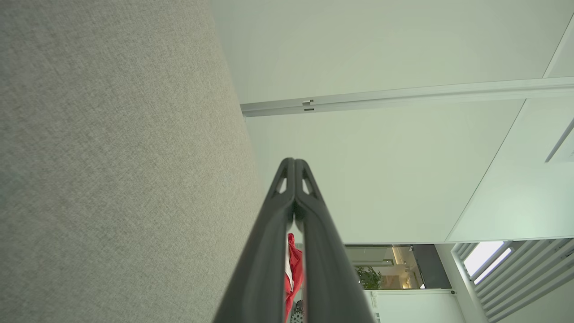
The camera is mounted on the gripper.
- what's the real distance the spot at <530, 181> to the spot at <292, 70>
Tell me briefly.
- The spot at <530, 181> and the spot at <292, 70> are 1124 millimetres apart.
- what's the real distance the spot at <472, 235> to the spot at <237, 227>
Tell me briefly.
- The spot at <472, 235> and the spot at <237, 227> are 1446 millimetres apart.
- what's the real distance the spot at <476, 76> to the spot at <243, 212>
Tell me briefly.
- The spot at <476, 76> and the spot at <243, 212> are 771 millimetres apart.
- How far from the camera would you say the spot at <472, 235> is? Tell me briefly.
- The estimated depth of the spot at <472, 235> from the camera is 1200 millimetres.
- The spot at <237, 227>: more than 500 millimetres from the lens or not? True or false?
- False
